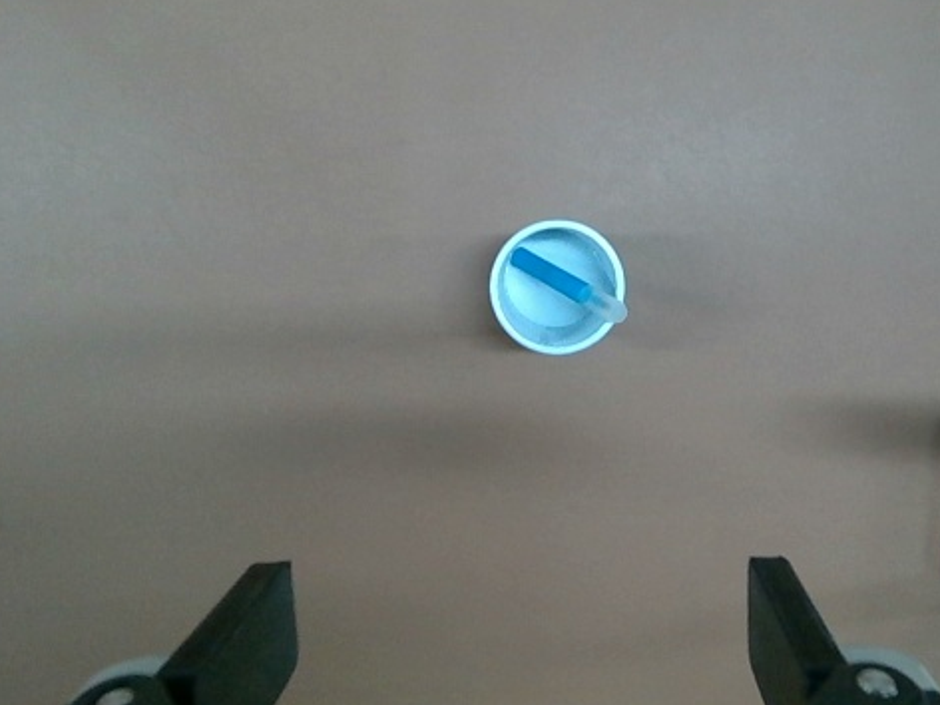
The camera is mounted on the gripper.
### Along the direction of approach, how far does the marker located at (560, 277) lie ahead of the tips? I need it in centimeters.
about 42.3 cm

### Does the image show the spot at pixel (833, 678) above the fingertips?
no

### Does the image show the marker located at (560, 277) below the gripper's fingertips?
no

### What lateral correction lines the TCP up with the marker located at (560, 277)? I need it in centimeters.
0.6 cm right

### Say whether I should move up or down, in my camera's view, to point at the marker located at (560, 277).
up

